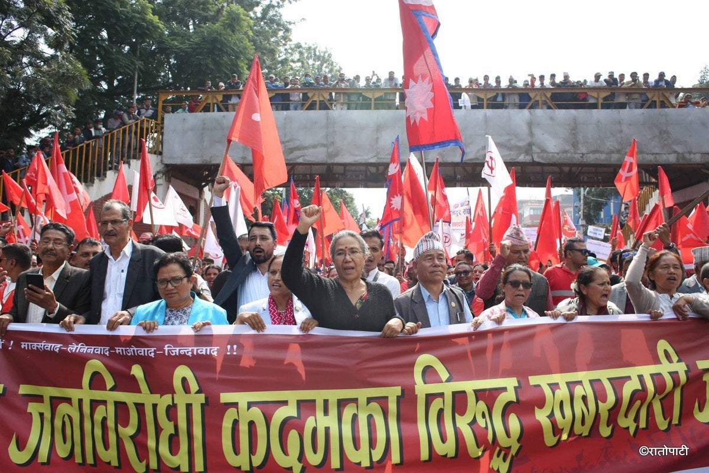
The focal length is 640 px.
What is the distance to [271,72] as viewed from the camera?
92.3 ft

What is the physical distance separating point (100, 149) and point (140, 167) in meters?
9.20

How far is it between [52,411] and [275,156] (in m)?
3.28

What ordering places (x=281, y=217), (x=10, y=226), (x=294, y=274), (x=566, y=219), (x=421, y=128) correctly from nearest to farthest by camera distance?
(x=294, y=274) < (x=421, y=128) < (x=10, y=226) < (x=281, y=217) < (x=566, y=219)

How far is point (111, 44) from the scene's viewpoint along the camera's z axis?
64.6 ft

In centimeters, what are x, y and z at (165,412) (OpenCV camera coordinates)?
(-103, 96, 351)

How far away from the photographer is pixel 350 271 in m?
3.49

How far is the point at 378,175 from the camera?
2105 cm

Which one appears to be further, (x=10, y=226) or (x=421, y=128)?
(x=10, y=226)

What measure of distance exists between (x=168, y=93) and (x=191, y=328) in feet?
54.9

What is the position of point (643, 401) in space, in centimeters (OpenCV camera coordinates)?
(166, 95, 369)

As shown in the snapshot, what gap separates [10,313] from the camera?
409 cm

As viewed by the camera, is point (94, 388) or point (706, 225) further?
point (706, 225)

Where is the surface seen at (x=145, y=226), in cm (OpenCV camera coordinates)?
(-619, -31, 1902)

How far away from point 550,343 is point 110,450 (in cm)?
255

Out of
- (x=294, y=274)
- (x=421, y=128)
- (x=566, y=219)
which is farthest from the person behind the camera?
(x=566, y=219)

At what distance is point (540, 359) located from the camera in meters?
3.71

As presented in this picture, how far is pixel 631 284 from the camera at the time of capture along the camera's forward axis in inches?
160

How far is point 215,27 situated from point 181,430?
2020 cm

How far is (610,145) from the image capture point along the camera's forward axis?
17969 millimetres

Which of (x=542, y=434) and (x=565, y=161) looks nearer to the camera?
(x=542, y=434)

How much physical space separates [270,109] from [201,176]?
15927 mm

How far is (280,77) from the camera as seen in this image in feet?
97.1
